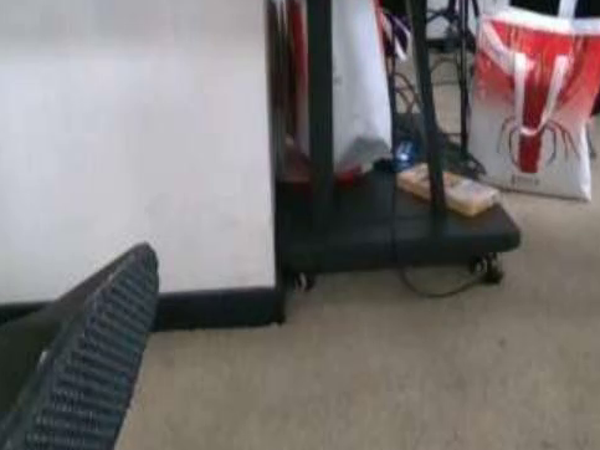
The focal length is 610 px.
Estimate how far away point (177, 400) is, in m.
0.78
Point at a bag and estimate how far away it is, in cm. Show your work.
Location: (540, 66)
Endpoints: (472, 94), (592, 109)
Apparent size = √((592 - 472)² + (109 - 94)²) = 121 px
Physical size ≈ 25.3 cm
Distance = focal length × physical size / apparent size = 610 × 25.3 / 121 = 127.5 cm
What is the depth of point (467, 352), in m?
0.87
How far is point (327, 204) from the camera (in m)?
1.01
